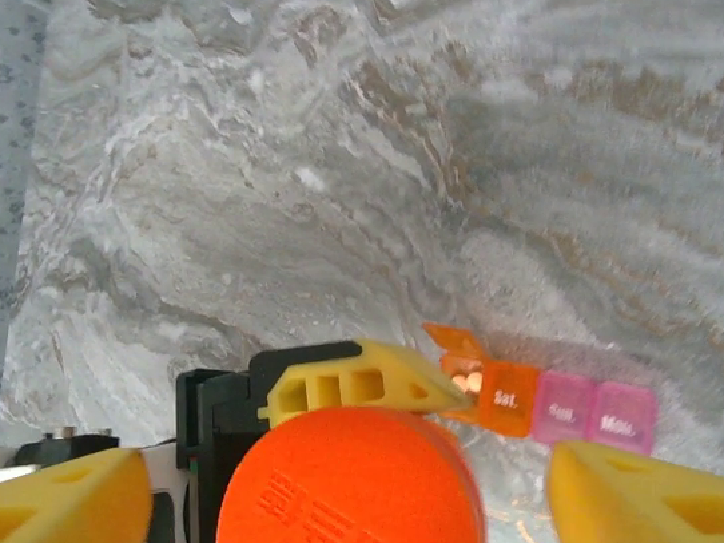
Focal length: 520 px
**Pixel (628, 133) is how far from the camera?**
About 29.8 centimeters.

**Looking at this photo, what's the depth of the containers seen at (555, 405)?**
Looks like 28.4 centimeters.

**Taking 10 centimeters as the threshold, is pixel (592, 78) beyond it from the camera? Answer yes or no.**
yes

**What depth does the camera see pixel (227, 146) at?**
45.7 centimeters or so.

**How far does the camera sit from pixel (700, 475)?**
Depth: 7.7 centimeters.

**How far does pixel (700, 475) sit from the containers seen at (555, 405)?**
Somewhere around 21.8 centimeters.

